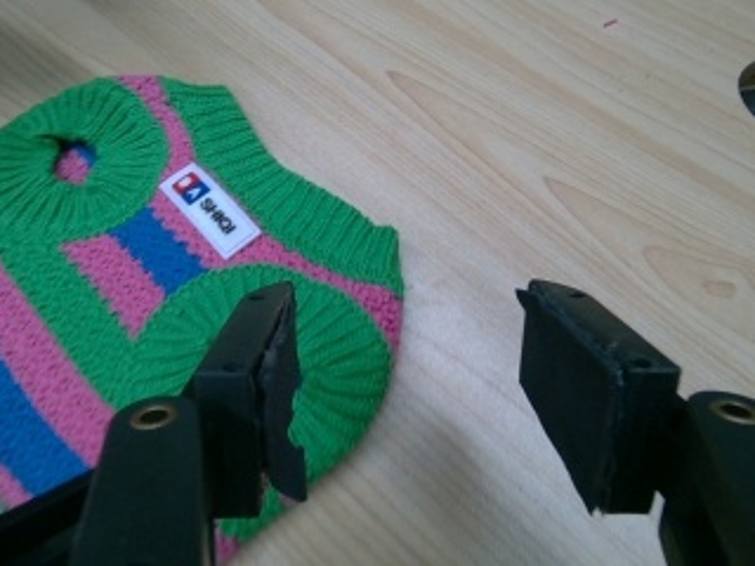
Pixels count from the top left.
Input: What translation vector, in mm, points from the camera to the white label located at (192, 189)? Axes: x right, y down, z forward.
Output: [-57, -30, 167]
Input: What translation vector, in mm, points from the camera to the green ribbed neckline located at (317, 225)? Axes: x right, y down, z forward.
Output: [-16, -18, 162]
